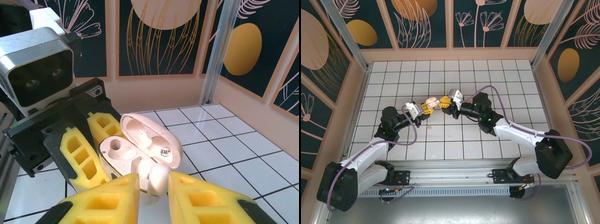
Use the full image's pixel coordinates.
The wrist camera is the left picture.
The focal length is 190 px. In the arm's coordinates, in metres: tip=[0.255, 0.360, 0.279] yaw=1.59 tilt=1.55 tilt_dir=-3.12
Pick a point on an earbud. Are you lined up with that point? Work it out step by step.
Earbud: at (157, 179)
Where the gripper would land, going straight down: (151, 196)
Error right in the image ≈ 0.003 m
Error up in the image ≈ 0.007 m
Image right, in the arm's axes = (cos(yaw), sin(yaw)) = (cos(1.59), sin(1.59)) = (-0.019, 1.000)
Image up, in the arm's axes = (-sin(yaw), cos(yaw)) = (-1.000, -0.019)
Move = error right × image right + error up × image up = 0.003 × (-0.019, 1.000) + 0.007 × (-1.000, -0.019) = (-0.007, 0.003) m
New position = tip + move = (0.255, 0.360) + (-0.007, 0.003) = (0.248, 0.363) m
Distance to move = √((-0.007)² + 0.003²) = 0.008 m
Lined up (within 0.02 m)? 0.008 < 0.02, so yes
